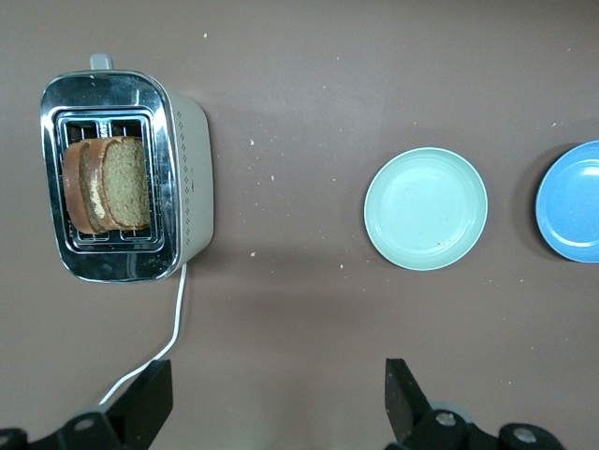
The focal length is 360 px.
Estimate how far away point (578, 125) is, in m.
0.576
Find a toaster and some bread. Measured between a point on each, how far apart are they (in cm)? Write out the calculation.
Toaster: pixel (98, 102), depth ≈ 40.5 cm
Bread: pixel (105, 180), depth ≈ 37.9 cm
Gap across the image ≈ 9.4 cm
Depth gap = 40.5 - 37.9 = 2.6 cm
Total distance = √(gap across the image² + depth gap²) = √(9.4² + 2.6²) = 9.8 cm
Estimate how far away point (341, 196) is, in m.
0.603
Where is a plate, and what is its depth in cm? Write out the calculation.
Position in the image: (425, 205)
Edge pixels: (381, 253), (470, 164)
Size in the image = √((470 - 381)² + (253 - 164)²) = 126 px
Actual size ≈ 20.1 cm
Distance = focal length · actual size / size in the image = 360 · 20.1 / 126 = 57.4 cm
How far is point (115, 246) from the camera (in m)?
0.434
